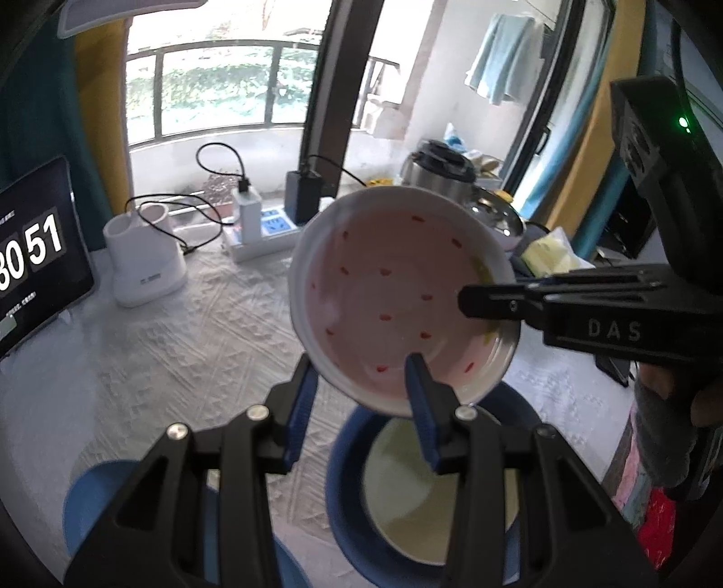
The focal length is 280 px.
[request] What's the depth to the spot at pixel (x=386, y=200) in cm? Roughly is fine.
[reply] Around 15 cm.
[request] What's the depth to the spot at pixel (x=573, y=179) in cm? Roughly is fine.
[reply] Around 74 cm.
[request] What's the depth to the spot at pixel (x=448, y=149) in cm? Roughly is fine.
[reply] Around 30 cm.
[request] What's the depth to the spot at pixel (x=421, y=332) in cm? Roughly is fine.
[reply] Around 17 cm.
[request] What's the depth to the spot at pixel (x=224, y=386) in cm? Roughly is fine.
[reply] Around 22 cm.
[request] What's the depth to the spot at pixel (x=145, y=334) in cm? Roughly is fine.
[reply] Around 22 cm.
